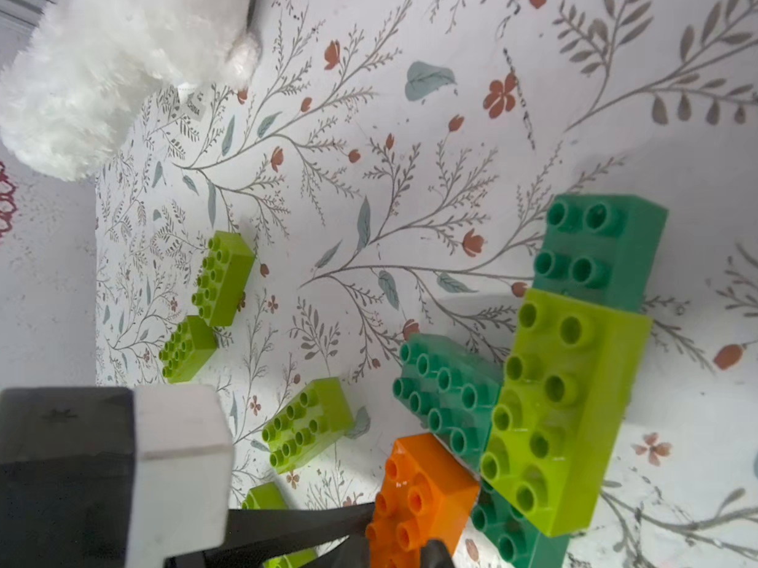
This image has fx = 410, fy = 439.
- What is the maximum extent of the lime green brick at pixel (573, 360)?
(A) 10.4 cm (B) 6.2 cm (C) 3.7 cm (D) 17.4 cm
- B
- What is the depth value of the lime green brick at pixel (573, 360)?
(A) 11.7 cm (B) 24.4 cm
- A
